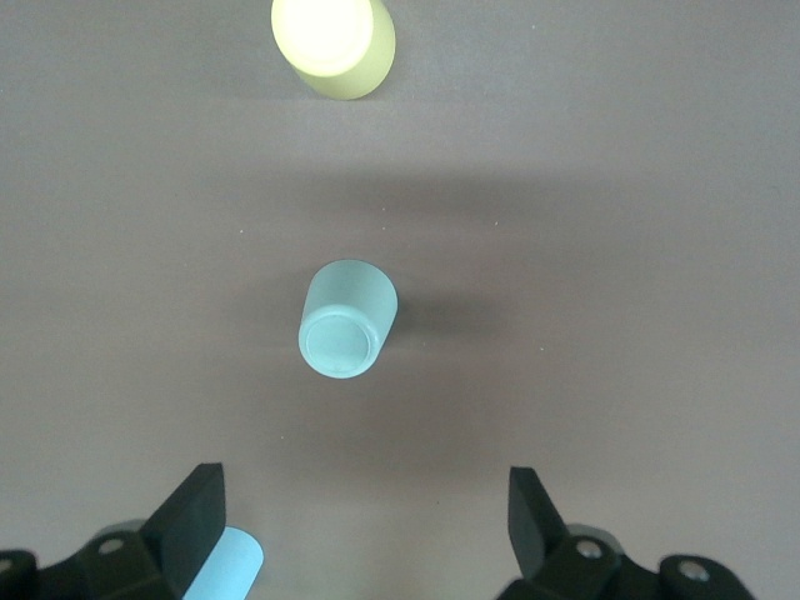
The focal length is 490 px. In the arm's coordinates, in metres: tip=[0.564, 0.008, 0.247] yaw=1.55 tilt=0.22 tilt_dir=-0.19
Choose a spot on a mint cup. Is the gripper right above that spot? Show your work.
Mint cup: at (346, 318)
Where the gripper would land: (397, 275)
Gap right in the image ≈ -0.032 m
Gap up in the image ≈ -0.006 m
Image right, in the arm's axes = (cos(yaw), sin(yaw)) = (cos(1.55), sin(1.55)) = (0.021, 1.000)
Image up, in the arm's axes = (-sin(yaw), cos(yaw)) = (-1.000, 0.021)
Move = gap right × image right + gap up × image up = -0.032 × (0.021, 1.000) + (-0.006) × (-1.000, 0.021) = (0.005, -0.032) m
Target = tip + move = (0.564, 0.008) + (0.005, -0.032) = (0.569, -0.024) m
Distance to move = √(0.005² + (-0.032)²) = 0.032 m
Lined up (within 0.02 m)? 0.032 ≥ 0.02, so no
